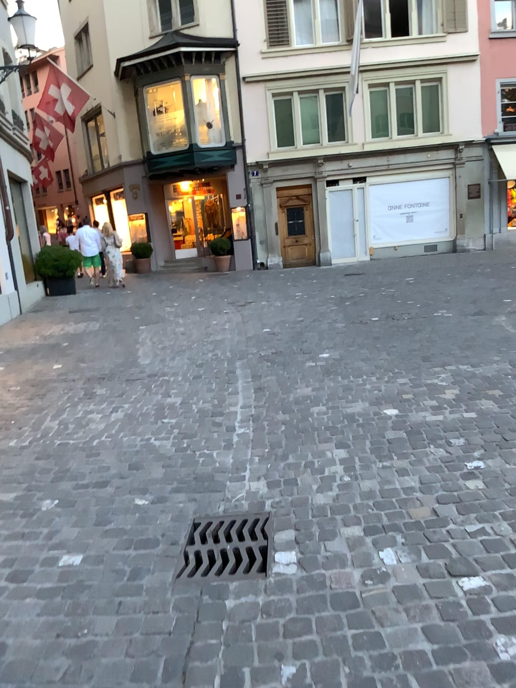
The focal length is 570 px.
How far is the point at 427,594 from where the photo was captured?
1.98 meters

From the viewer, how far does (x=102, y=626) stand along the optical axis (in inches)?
77.9

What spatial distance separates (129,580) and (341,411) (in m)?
2.06

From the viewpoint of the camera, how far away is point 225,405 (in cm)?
431

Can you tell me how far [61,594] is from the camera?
85.4 inches

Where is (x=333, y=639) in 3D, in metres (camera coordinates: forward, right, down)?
(1.82, 0.24, 0.96)

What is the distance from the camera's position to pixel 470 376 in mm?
4277

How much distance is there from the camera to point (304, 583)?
2127 mm

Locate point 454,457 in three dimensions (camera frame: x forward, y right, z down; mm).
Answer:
(3016, 1037, 633)

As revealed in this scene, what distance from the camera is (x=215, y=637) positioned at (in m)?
1.89

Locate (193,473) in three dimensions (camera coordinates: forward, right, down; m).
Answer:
(3.21, -0.35, 0.76)

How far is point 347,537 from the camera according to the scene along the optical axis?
94.3 inches

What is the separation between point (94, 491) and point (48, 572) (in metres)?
0.72

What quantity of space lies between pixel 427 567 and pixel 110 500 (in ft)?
5.22

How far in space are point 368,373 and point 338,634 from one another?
301 cm

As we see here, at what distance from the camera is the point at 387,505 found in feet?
8.60

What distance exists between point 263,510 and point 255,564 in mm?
452
